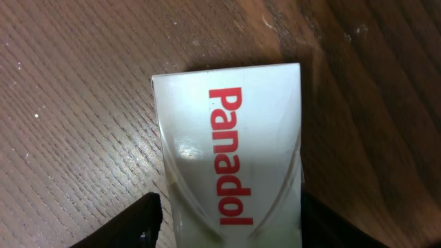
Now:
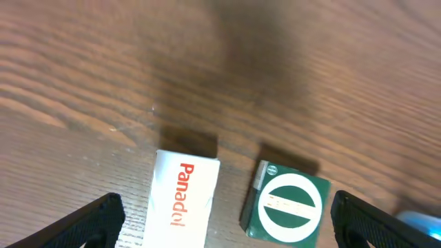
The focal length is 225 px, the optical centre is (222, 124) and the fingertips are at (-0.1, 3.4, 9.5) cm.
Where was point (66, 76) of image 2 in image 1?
out of view
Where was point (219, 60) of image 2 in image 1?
out of view
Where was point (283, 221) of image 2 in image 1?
out of view
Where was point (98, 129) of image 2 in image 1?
[247, 7]
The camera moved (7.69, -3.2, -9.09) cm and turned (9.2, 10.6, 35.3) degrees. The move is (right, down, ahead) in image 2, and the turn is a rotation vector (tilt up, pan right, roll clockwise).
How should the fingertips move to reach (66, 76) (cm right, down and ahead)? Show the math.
In image 1: out of view, so can't triangulate
Depth by eye: about 19.3 cm
Right of the camera: about -13.6 cm
Down from the camera: about -4.1 cm
From the fingertips = (right, down, depth) - fingertips = (-13.6, -4.1, 19.3) - (-0.1, 3.4, 9.5) = (-13.5, -7.5, 9.8) cm
If I closed now, would that point be between the fingertips? no
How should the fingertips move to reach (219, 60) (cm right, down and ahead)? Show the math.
In image 1: out of view, so can't triangulate
Depth by eye: about 21.4 cm
Right of the camera = (x - centre x) * depth / focal length = (219 - 222) * 21.4 / 225 = -0.3 cm
Down from the camera = (y - centre y) * depth / focal length = (60 - 124) * 21.4 / 225 = -6.1 cm
From the fingertips = (right, down, depth) - fingertips = (-0.3, -6.1, 21.4) - (-0.1, 3.4, 9.5) = (-0.2, -9.5, 11.9) cm
If I closed now, would that point be between the fingertips? no
